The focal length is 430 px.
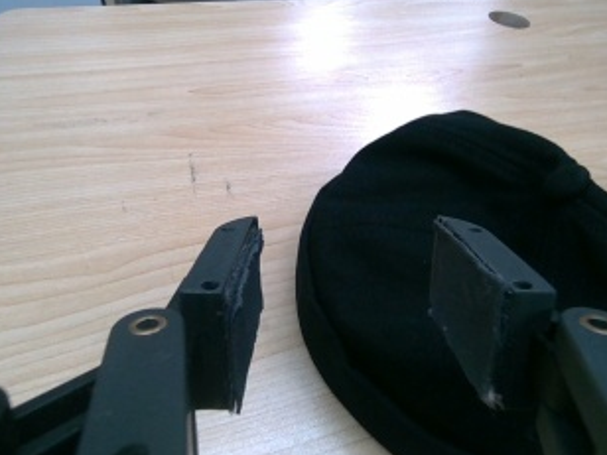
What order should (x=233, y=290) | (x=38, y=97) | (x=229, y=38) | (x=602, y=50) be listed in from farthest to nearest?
1. (x=602, y=50)
2. (x=229, y=38)
3. (x=38, y=97)
4. (x=233, y=290)

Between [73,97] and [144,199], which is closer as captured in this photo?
[144,199]

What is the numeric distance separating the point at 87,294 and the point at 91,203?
6.5 centimetres

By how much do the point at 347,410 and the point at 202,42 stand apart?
35.4cm

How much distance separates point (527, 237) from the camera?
184 millimetres

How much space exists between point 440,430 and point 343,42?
0.375m

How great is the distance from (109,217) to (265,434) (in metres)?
0.151

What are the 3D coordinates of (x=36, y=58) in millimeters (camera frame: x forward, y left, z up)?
(359, 226, 144)

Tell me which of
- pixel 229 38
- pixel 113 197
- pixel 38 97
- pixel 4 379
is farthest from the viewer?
pixel 229 38

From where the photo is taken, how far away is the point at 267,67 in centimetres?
38.0

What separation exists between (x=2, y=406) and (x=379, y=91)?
360 mm

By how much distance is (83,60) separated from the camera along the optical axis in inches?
14.33

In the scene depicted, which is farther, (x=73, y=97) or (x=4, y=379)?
(x=73, y=97)

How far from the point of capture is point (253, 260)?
3.63 inches

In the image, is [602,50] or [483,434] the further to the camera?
[602,50]

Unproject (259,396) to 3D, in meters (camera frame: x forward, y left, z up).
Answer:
(0.186, 0.019, -0.074)

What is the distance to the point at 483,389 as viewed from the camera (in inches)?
3.03

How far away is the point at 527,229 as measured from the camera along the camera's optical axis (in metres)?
0.185

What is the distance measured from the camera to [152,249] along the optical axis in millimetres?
235

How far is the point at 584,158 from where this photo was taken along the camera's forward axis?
1.077 feet

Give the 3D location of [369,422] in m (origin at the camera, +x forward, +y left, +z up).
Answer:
(0.176, -0.027, -0.081)

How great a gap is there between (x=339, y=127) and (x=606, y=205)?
195mm

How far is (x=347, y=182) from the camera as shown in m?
0.223
